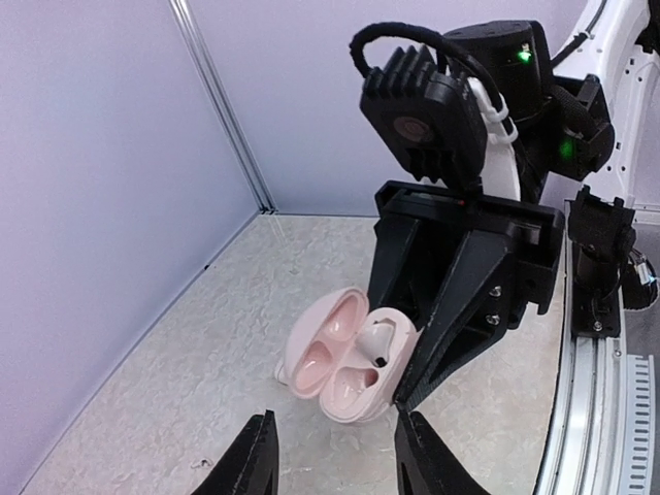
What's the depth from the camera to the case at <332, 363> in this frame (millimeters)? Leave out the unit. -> 132
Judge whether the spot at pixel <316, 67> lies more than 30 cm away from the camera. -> Yes.
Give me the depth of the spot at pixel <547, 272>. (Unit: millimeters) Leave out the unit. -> 140
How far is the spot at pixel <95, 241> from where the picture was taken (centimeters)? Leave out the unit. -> 59.6
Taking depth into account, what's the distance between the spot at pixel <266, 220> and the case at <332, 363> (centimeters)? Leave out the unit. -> 77.9
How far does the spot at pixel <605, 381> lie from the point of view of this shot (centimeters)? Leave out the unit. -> 32.0
